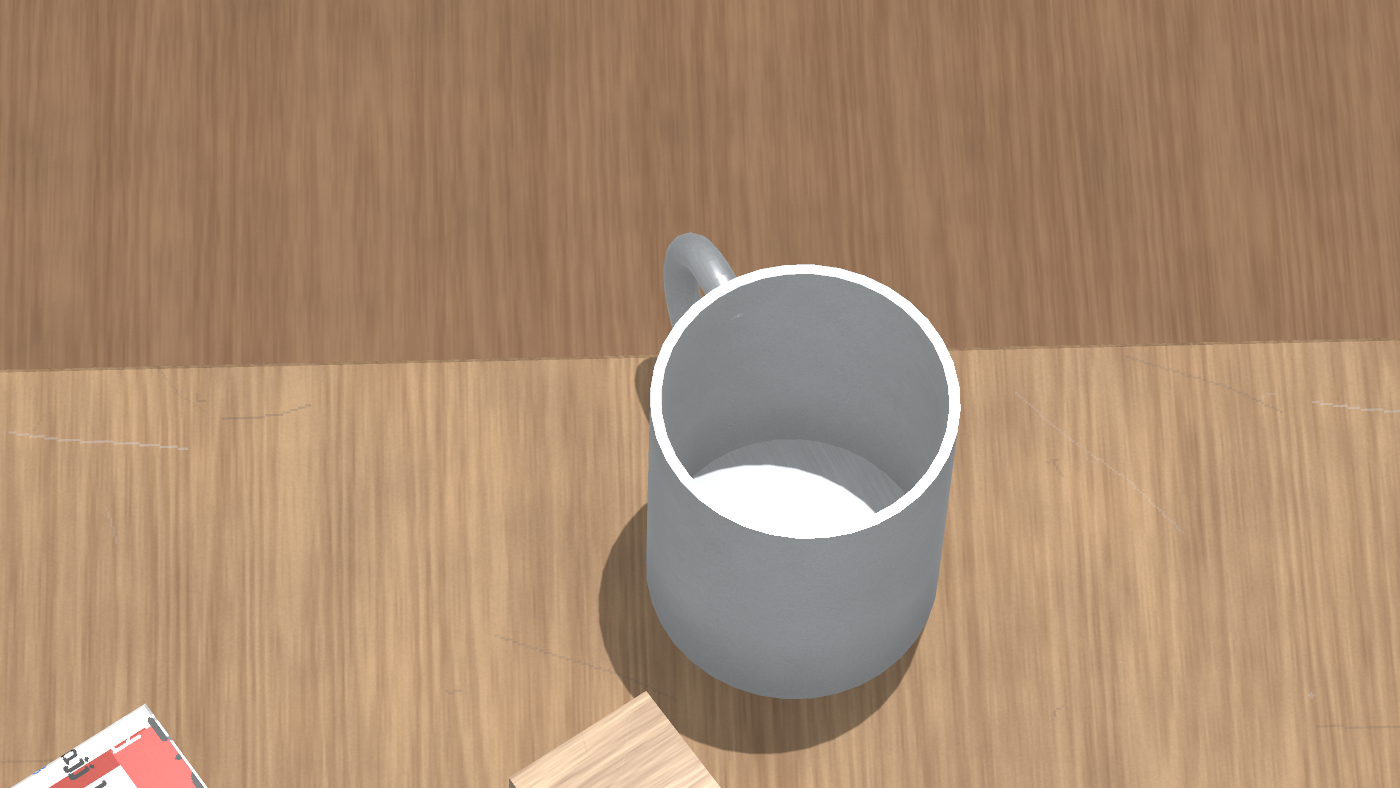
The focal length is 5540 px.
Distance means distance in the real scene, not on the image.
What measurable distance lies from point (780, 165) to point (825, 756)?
103.5 centimetres

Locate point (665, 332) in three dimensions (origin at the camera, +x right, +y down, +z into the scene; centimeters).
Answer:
(-1.6, -2.8, 253.6)

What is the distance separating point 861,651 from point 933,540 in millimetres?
43

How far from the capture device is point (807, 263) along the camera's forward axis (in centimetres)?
255.5

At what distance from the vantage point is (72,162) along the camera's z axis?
8.440 ft

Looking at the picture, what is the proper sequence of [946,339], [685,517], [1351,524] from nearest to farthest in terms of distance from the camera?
[685,517] → [1351,524] → [946,339]

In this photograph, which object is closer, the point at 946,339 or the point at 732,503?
the point at 732,503

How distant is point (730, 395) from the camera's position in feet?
5.17

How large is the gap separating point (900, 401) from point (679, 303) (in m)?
0.07

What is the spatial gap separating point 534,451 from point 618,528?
3.5cm

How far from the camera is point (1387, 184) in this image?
2.58 m

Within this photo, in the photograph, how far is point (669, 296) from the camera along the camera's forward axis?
158.0cm

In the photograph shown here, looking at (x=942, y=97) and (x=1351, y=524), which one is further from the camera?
(x=942, y=97)

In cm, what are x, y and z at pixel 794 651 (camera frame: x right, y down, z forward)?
(2.6, 7.2, 154.6)

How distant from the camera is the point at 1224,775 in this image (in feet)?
5.14

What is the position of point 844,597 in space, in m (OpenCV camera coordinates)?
(0.040, 0.056, 1.519)

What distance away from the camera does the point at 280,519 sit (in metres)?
1.60

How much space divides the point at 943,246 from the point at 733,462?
965 millimetres

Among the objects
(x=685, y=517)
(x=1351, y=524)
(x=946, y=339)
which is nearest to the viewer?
(x=685, y=517)

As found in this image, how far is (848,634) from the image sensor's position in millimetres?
1542

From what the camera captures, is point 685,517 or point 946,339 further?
point 946,339

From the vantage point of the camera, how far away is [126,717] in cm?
136.5

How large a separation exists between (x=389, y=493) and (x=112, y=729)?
25.1cm
